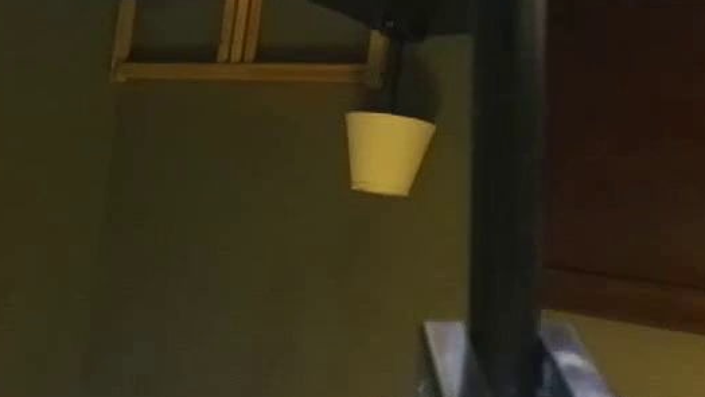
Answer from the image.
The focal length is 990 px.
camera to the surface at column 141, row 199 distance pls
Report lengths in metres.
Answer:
Looks like 3.167 m.
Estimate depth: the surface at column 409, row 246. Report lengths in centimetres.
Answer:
I'd say 255.4 cm.
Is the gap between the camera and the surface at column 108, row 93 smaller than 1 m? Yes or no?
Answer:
No.
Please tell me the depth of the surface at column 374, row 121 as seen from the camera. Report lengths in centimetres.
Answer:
243.8 cm.
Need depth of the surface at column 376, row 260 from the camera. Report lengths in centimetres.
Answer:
Roughly 261.3 cm.
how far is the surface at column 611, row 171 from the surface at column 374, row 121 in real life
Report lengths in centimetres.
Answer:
Straight line: 59.6 cm.
